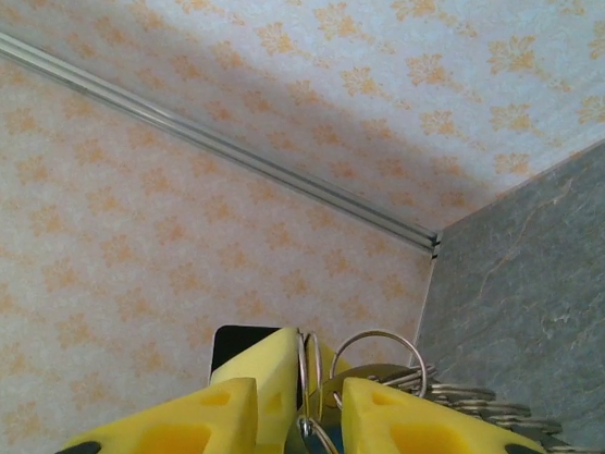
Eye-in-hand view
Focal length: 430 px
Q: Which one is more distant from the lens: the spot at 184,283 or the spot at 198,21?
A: My answer is the spot at 184,283.
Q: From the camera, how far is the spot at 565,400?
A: Looks like 40.4 cm.
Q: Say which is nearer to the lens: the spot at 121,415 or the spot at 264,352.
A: The spot at 264,352 is closest.
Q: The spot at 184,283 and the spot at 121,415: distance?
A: 22.5 cm
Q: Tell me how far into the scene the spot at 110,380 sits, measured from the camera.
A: Somewhere near 65.4 cm.
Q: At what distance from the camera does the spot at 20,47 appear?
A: Roughly 74.6 cm.
